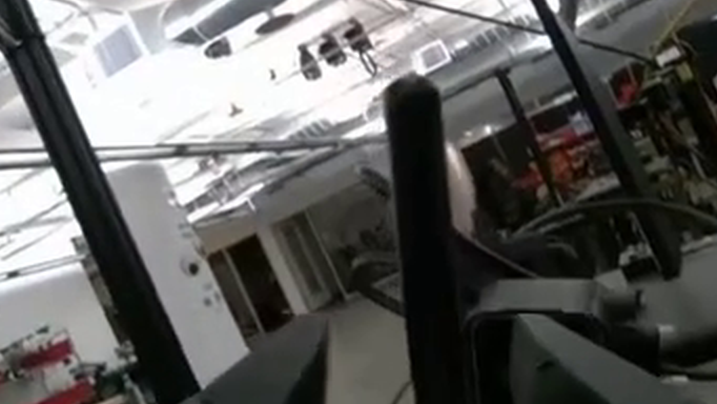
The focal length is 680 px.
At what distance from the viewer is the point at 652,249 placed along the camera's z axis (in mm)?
926

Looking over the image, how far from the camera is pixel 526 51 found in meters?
5.106

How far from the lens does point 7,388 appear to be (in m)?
5.180

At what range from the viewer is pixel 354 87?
5074mm

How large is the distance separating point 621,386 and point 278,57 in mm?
4970

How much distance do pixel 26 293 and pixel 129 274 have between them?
5358mm

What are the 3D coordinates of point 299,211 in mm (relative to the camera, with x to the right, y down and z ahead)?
(-447, 74, 5195)

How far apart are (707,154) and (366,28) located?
385.8 cm

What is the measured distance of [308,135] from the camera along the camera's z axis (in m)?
5.236

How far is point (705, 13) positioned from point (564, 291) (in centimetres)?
560.5

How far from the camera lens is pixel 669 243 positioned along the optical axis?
3.030ft

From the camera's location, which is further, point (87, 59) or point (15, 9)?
point (87, 59)

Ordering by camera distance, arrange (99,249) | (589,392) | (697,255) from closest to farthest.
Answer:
(589,392), (99,249), (697,255)

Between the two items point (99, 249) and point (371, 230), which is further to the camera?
point (371, 230)

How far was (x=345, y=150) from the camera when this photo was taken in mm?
5365

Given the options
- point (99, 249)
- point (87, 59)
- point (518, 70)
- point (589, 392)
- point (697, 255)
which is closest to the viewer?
point (589, 392)

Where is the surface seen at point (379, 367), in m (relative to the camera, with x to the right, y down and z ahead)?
(0.153, 1.200, 4.920)

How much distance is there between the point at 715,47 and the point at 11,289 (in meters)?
5.729

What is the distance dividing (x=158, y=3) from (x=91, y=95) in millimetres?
662

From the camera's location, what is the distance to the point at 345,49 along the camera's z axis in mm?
4996

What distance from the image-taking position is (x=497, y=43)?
5.127 m

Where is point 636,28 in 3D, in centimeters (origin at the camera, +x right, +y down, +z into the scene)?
(207.3, -129.4, 511.5)
